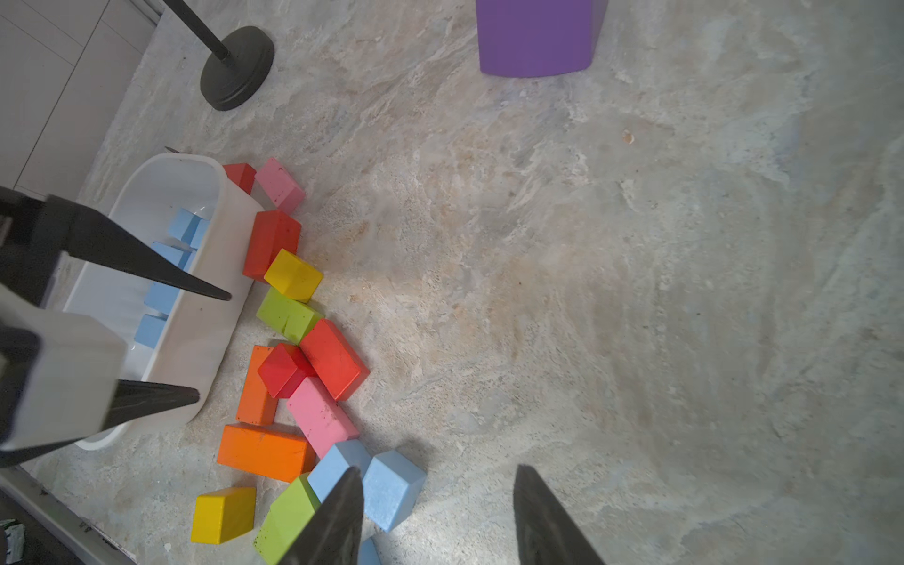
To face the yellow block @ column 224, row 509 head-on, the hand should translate 0.16m left and 0.15m down.
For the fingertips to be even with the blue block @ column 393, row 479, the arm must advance 0.07m.
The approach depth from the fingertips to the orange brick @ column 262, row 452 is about 0.11m.
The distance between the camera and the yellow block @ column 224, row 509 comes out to 0.24m.
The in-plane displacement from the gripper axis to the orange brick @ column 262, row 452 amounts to 0.14m left and 0.13m down.
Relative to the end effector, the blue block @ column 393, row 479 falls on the left.
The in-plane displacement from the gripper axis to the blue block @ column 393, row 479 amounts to 0.03m left and 0.10m down.
